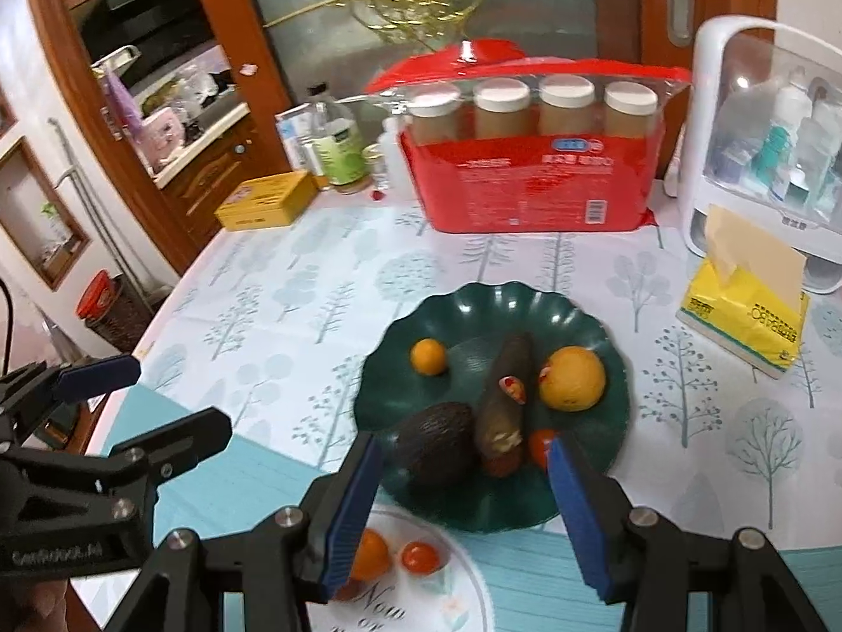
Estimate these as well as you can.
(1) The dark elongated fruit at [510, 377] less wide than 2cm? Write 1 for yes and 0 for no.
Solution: 0
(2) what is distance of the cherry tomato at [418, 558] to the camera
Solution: ~25.9cm.
